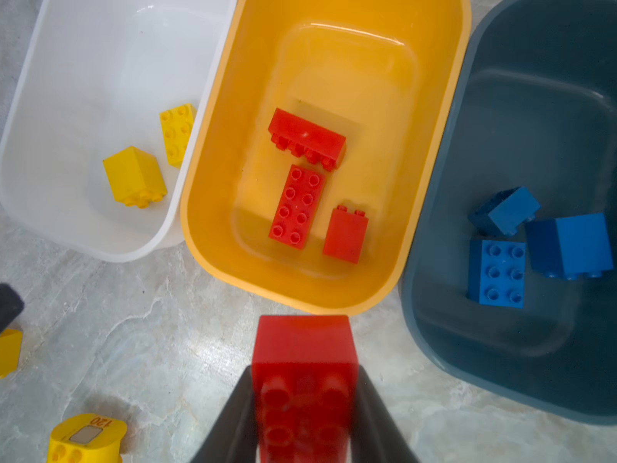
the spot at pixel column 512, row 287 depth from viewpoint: 20.3 centimetres.
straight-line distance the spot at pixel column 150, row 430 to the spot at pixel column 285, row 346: 27.4 centimetres.
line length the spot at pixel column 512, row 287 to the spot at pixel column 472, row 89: 16.0 centimetres.
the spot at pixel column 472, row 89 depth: 22.8 centimetres.
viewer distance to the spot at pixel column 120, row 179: 22.9 centimetres.
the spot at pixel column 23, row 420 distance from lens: 26.9 centimetres.
